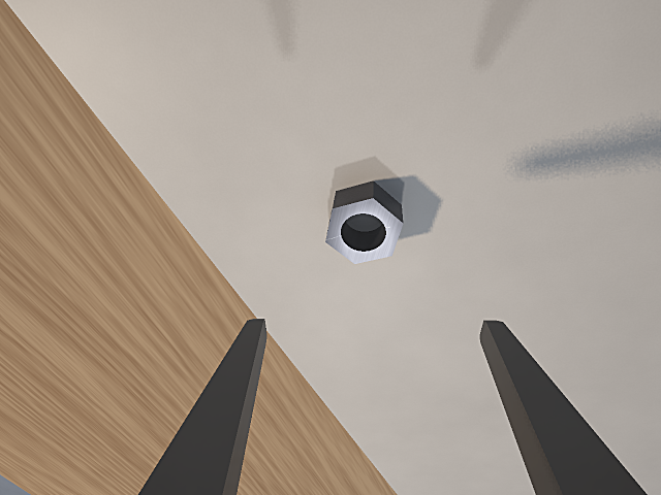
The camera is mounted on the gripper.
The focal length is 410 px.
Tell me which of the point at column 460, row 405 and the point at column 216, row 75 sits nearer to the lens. The point at column 216, row 75.
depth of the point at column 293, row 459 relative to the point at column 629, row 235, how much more 0.157 metres.
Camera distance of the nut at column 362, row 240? 0.200 metres.
